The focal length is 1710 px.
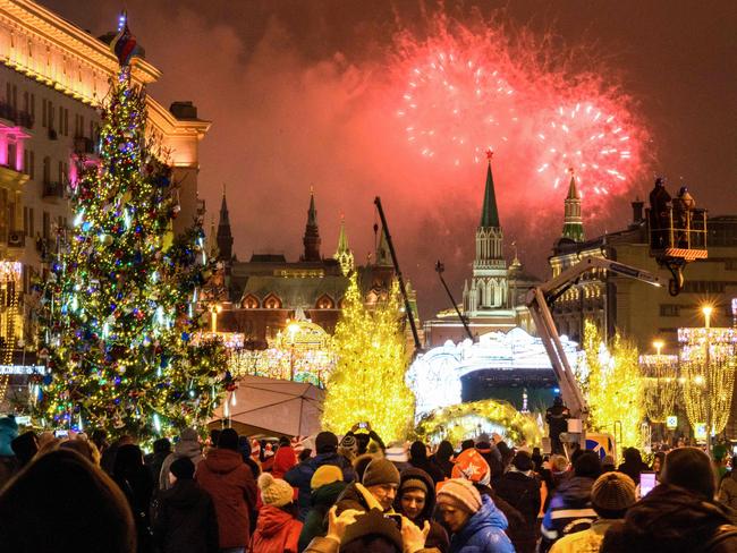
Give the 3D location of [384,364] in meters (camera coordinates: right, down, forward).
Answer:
(0.49, 2.63, 51.00)

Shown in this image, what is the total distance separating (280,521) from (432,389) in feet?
173

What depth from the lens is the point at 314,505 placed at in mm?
10609

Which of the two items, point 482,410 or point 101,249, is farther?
point 482,410

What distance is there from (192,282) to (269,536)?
11818 millimetres

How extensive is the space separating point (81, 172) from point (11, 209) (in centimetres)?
3391

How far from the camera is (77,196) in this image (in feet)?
74.2

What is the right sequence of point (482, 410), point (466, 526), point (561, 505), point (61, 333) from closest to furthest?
point (466, 526)
point (561, 505)
point (61, 333)
point (482, 410)

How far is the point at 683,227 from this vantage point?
1561cm

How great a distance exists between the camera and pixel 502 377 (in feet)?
235

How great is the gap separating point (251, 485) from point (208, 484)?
34cm

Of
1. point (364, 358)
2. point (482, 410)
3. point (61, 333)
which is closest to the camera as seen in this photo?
point (61, 333)

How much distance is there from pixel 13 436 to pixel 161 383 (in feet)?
30.7

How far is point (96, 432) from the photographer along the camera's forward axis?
20.0 meters

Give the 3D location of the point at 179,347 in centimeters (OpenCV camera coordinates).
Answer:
(-249, 94, 2253)

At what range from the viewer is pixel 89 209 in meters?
22.4

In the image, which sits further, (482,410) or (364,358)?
(364,358)

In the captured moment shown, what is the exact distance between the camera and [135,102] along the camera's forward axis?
23.2 meters

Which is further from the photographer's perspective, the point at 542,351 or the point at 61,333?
the point at 542,351

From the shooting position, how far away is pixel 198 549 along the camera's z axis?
11352 millimetres

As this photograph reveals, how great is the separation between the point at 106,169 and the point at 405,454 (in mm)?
6764

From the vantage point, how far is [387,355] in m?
51.3

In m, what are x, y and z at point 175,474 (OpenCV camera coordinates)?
(-1.32, 1.36, 11.70)
